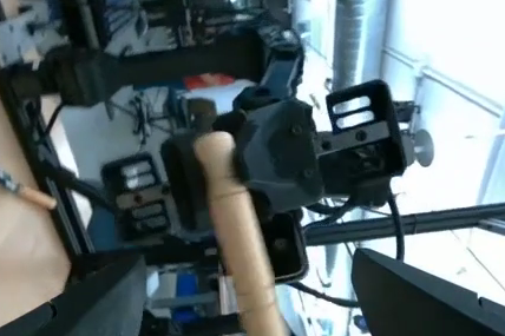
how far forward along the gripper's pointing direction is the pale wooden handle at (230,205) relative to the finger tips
Around 8.2cm to go.
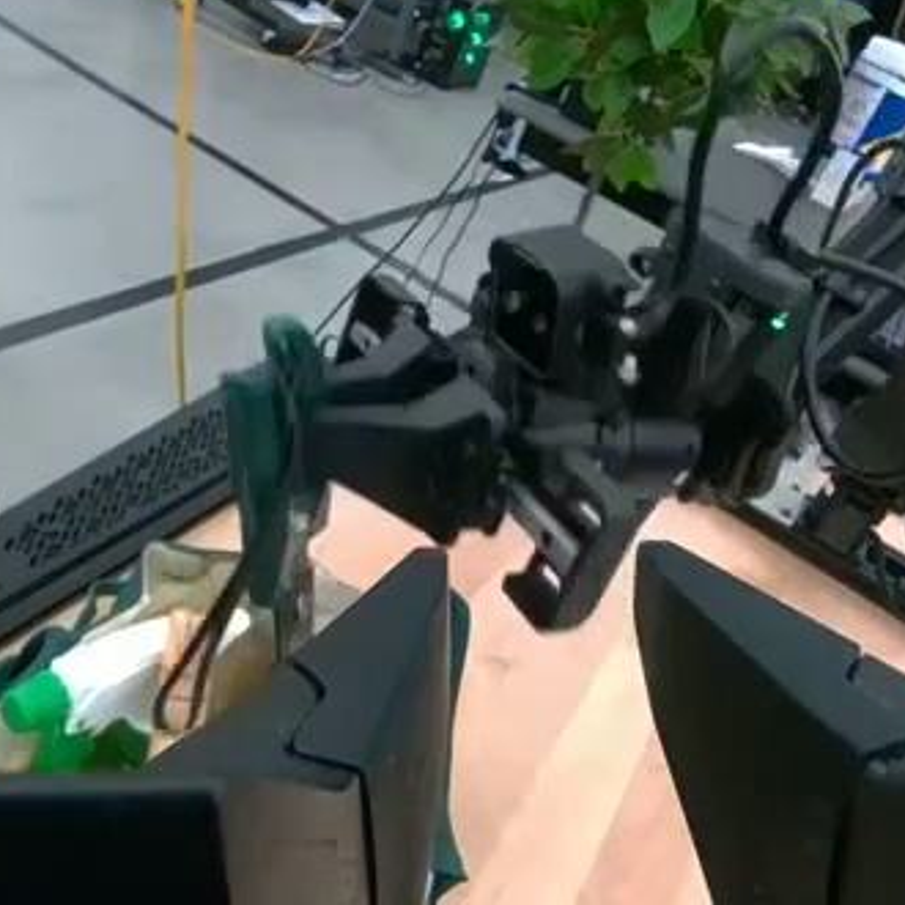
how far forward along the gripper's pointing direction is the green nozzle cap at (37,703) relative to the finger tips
Around 11.4cm to go.
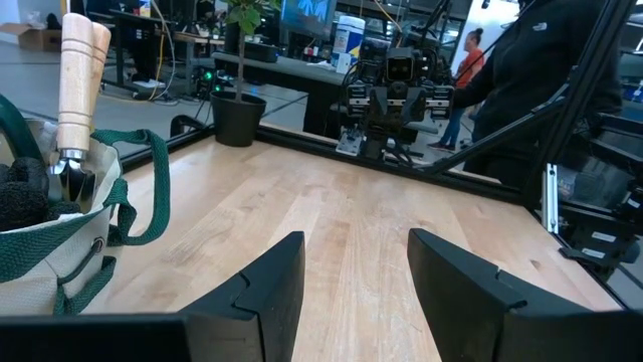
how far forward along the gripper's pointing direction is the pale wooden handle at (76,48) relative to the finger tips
Around 13.5cm to go.
